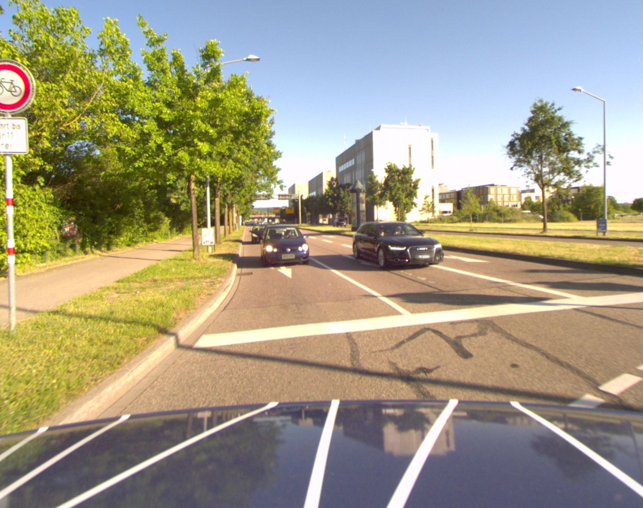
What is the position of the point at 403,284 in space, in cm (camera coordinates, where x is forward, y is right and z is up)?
(878, 208, -75)

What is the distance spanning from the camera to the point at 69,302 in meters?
7.53

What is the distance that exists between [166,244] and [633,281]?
2518 centimetres

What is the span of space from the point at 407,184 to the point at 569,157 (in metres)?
29.4

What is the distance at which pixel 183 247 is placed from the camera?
22.8 meters

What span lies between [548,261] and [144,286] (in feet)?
37.3

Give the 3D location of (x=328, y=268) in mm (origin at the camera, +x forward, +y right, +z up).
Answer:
(12069, 286, -464)

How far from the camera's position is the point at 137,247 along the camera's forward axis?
2154cm

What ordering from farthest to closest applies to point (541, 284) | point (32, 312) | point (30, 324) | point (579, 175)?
point (579, 175) → point (541, 284) → point (32, 312) → point (30, 324)

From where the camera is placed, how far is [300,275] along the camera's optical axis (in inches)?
434

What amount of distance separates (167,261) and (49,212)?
13.9 ft

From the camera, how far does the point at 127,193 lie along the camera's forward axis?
61.1 feet

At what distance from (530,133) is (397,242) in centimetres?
2389

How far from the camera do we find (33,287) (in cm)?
932

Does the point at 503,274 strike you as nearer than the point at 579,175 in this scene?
Yes

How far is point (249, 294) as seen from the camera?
8.63m

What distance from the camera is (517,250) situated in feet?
44.8

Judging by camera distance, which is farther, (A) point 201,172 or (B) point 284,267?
(B) point 284,267

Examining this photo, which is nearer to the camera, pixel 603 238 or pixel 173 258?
pixel 173 258

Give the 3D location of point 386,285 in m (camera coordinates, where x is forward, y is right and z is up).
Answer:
(8.89, 1.69, -0.78)

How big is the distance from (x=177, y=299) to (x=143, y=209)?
15.9m

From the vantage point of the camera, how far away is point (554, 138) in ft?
83.3

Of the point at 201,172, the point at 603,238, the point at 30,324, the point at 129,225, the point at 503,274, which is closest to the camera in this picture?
the point at 30,324
